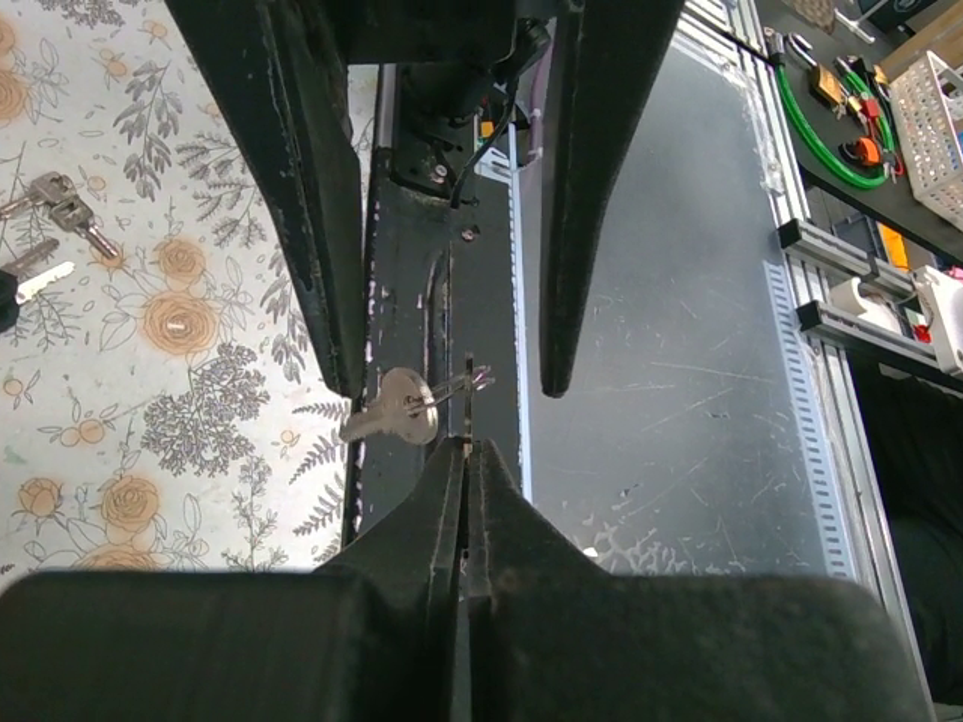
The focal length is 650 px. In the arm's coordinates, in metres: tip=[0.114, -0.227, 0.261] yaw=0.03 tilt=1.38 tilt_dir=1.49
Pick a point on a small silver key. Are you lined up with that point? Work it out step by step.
Small silver key: at (50, 188)
Where the gripper would land, going straight down: (243, 590)
Error right in the image ≈ -0.143 m
Error up in the image ≈ 0.204 m
Image right, in the arm's axes = (cos(yaw), sin(yaw)) = (cos(0.03), sin(0.03)) = (1.000, 0.030)
Image up, in the arm's axes = (-sin(yaw), cos(yaw)) = (-0.030, 1.000)
Move = error right × image right + error up × image up = -0.143 × (1.000, 0.030) + 0.204 × (-0.030, 1.000) = (-0.149, 0.200) m
Goal = tip + move = (0.114, -0.227) + (-0.149, 0.200) = (-0.035, -0.027) m
Distance to move = √((-0.149)² + 0.200²) = 0.249 m
Lined up (within 0.02 m)? 0.249 ≥ 0.02, so no
